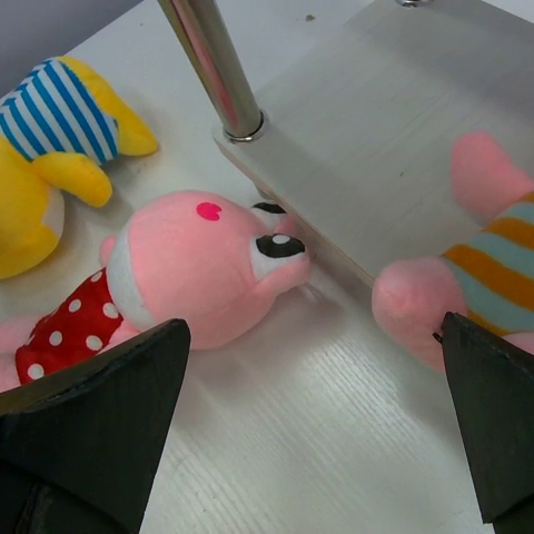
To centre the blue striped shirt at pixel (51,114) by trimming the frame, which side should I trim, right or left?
right
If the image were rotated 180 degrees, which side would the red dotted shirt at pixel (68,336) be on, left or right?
right
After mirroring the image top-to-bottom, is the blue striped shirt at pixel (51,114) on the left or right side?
left
